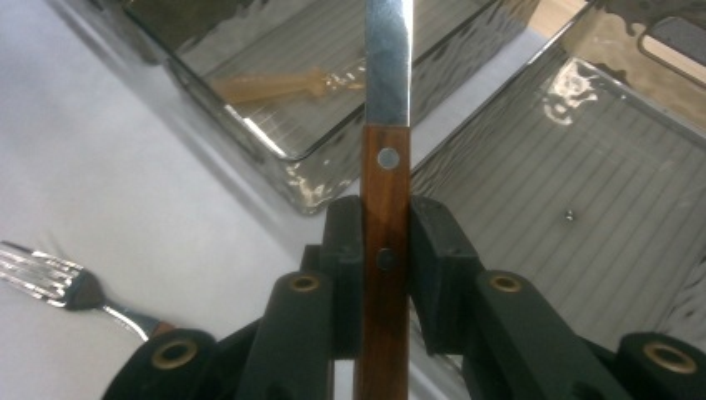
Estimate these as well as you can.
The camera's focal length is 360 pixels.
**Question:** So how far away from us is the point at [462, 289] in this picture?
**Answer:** 2.8 inches or so.

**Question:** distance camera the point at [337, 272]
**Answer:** Looks like 2.7 inches.

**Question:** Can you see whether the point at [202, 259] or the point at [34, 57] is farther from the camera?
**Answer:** The point at [34, 57], it's more distant.

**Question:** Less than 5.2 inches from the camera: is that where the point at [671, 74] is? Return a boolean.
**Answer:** False

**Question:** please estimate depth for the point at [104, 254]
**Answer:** 8.9 inches.

